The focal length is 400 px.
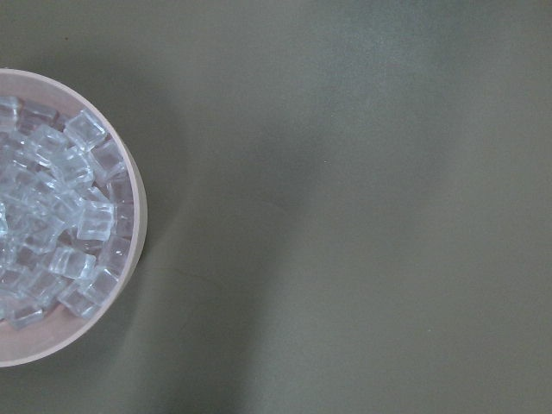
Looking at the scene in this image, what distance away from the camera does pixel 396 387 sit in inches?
13.65

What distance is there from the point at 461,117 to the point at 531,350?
0.213 metres

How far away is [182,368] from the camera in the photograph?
1.154 ft

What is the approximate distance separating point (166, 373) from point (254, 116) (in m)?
0.241

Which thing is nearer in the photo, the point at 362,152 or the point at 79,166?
the point at 79,166

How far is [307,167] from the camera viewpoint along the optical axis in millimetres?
357

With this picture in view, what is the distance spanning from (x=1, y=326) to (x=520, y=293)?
428mm

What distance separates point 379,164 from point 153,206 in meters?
0.206

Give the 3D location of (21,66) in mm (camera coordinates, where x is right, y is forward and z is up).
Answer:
(-236, 368, 129)

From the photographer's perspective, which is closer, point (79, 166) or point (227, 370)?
point (79, 166)

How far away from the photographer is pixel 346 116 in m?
0.358

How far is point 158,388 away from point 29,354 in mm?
116

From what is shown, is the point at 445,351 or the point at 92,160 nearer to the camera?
the point at 92,160

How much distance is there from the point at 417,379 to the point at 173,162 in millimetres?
288

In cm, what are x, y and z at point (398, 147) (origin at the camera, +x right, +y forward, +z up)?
(10.8, 35.5, 5.2)

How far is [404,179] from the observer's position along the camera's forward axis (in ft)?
1.161

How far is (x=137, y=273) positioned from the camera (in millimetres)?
356

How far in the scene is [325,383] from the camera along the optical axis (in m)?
0.348

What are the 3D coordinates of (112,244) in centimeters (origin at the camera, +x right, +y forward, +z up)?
(-12.5, 30.3, -3.0)

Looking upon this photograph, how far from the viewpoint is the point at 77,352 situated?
35.5 cm

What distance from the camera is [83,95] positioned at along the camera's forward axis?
0.364 metres
